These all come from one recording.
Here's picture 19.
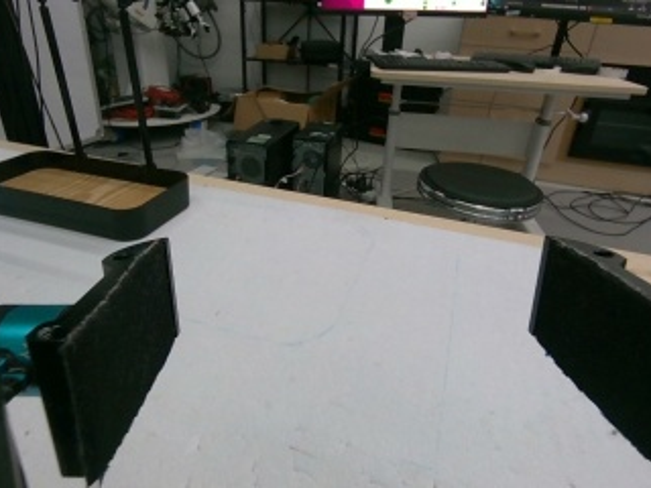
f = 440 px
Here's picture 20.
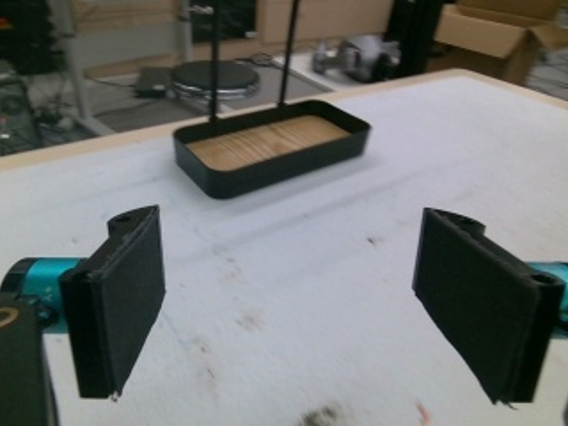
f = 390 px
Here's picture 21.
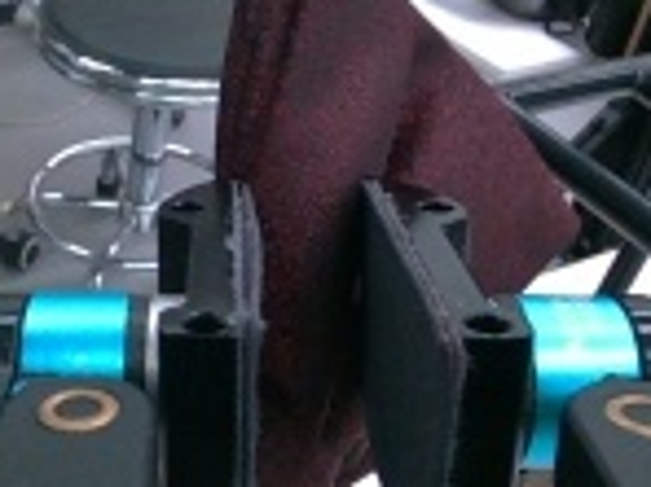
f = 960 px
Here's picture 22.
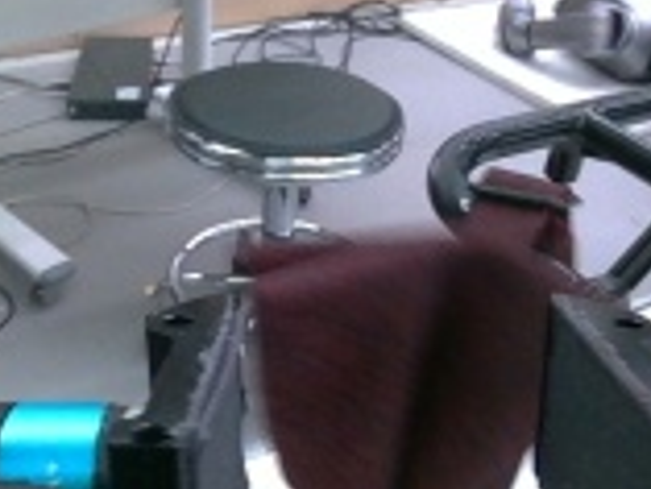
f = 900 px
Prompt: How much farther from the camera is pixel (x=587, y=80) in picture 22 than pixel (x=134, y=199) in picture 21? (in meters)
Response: 0.99 meters

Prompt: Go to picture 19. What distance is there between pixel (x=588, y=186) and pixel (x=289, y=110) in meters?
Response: 1.66 meters

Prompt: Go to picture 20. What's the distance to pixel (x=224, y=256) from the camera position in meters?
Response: 0.28 meters

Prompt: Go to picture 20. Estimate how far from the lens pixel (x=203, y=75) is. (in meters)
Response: 1.28 meters

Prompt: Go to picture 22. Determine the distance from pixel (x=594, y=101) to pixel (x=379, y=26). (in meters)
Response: 2.62 meters

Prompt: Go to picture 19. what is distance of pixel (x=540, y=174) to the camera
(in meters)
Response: 2.39 meters

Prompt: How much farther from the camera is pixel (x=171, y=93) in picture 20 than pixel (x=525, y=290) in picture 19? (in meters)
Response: 1.85 meters

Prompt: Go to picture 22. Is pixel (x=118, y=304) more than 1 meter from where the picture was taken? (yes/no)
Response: yes

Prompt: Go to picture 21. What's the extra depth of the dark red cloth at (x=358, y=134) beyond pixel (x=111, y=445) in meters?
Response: 0.05 meters

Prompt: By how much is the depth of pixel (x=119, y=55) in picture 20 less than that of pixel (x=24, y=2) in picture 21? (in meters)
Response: 0.32 meters

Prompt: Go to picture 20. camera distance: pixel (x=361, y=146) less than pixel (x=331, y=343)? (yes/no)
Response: no

